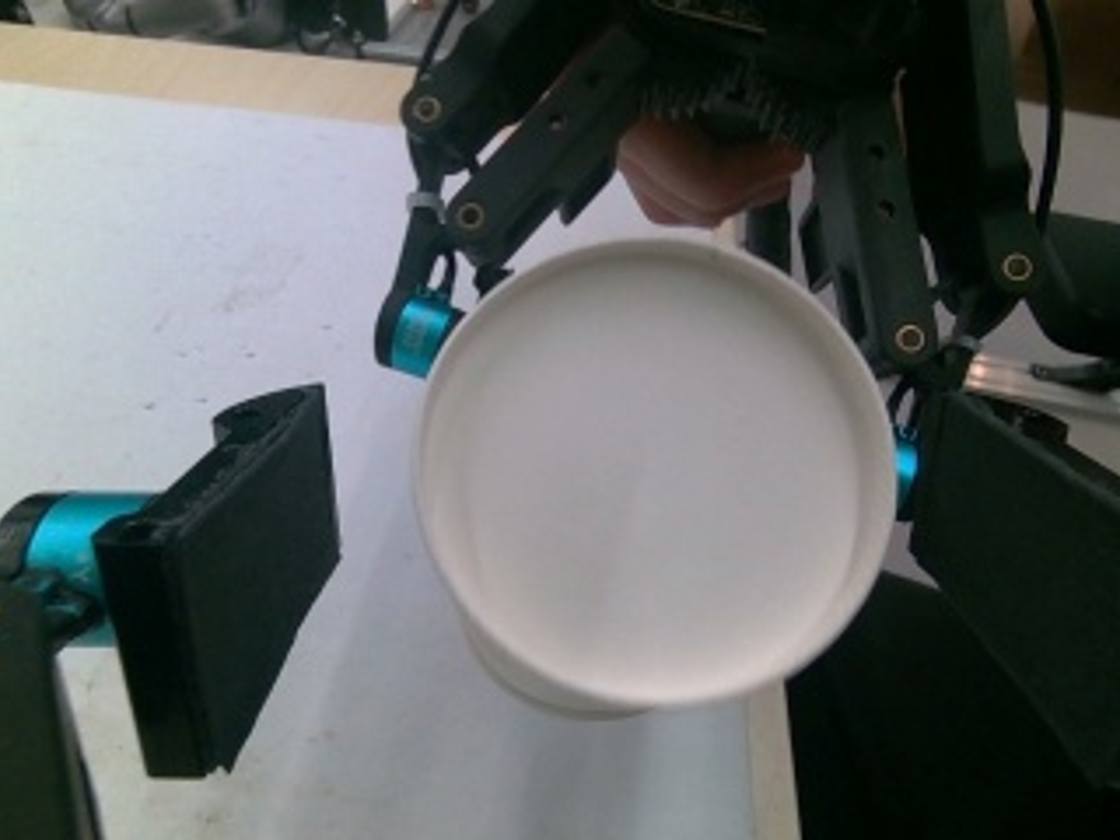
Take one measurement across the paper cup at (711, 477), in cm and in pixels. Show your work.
Actual size: about 5.7 cm
Endpoints: (418, 477), (894, 477)
Apparent size = 894 - 418 = 476 px
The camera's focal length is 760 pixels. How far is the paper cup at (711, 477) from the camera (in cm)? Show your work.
Depth = focal length * actual size / apparent size = 760 * 5.7 / 476 = 9.1 cm
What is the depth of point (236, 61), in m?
0.499
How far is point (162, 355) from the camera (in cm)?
30.6
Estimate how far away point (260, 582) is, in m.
0.081
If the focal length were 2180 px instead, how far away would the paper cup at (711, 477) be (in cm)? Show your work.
Depth = focal length * actual size / apparent size = 2180 * 5.7 / 476 = 26.1 cm
